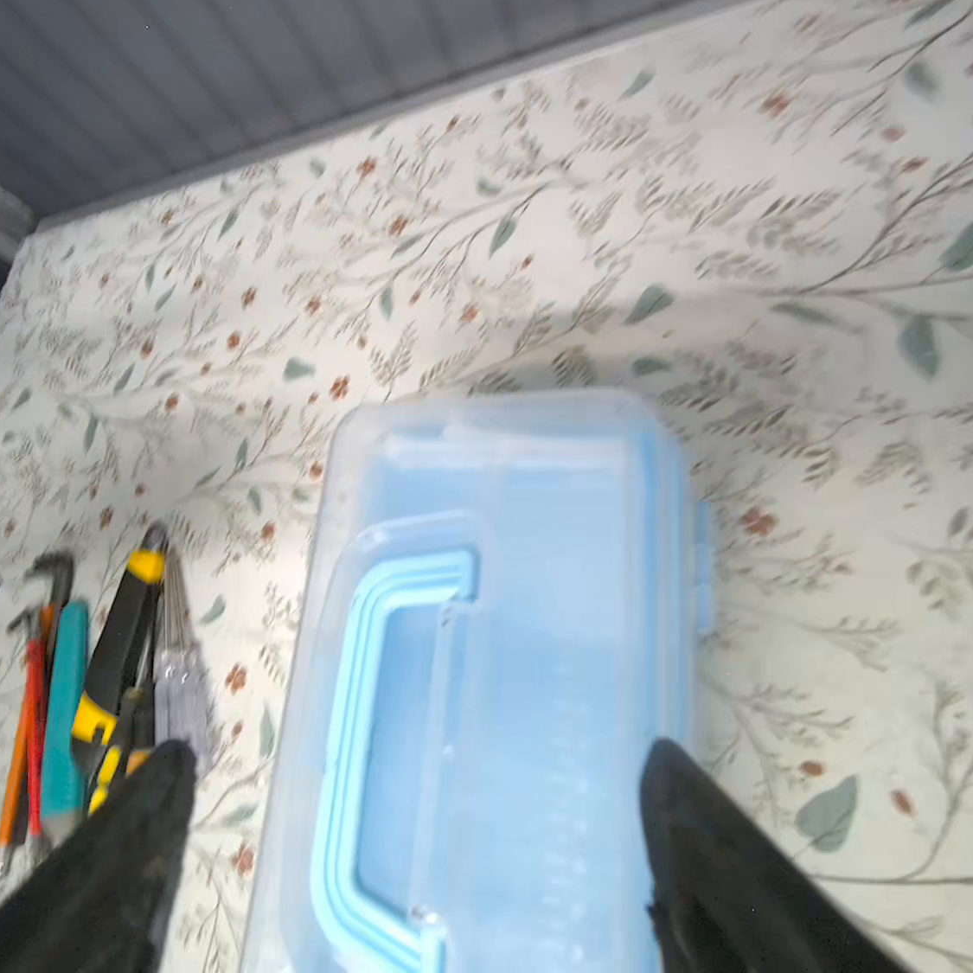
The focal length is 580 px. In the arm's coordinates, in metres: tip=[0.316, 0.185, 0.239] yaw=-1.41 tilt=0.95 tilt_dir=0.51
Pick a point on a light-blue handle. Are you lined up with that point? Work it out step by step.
Light-blue handle: at (364, 927)
Where the gripper would land, going straight down: (562, 739)
Error right in the image ~ -0.070 m
Error up in the image ~ -0.053 m
Image right, in the arm's axes = (cos(yaw), sin(yaw)) = (cos(-1.41), sin(-1.41)) = (0.160, -0.987)
Image up, in the arm's axes = (-sin(yaw), cos(yaw)) = (0.987, 0.160)
Move = error right * image right + error up * image up = -0.070 * (0.160, -0.987) + (-0.053) * (0.987, 0.160) = (-0.064, 0.061) m
New position = tip + move = (0.316, 0.185) + (-0.064, 0.061) = (0.252, 0.246) m
Length of the move = sqrt((-0.064)**2 + 0.061**2) = 0.088 m
Lined up (within 0.02 m)? 0.088 >= 0.02, so no
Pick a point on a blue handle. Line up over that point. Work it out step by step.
Blue handle: at (64, 787)
Where the gripper would land, going straight down: (562, 739)
Error right in the image ~ -0.371 m
Error up in the image ~ -0.036 m
Image right, in the arm's axes = (cos(yaw), sin(yaw)) = (cos(-1.41), sin(-1.41)) = (0.160, -0.987)
Image up, in the arm's axes = (-sin(yaw), cos(yaw)) = (0.987, 0.160)
Move = error right * image right + error up * image up = -0.371 * (0.160, -0.987) + (-0.036) * (0.987, 0.160) = (-0.095, 0.360) m
New position = tip + move = (0.316, 0.185) + (-0.095, 0.360) = (0.221, 0.545) m
Length of the move = sqrt((-0.095)**2 + 0.360**2) = 0.372 m
Lined up before moving (within 0.02 m)? 0.372 >= 0.02, so no
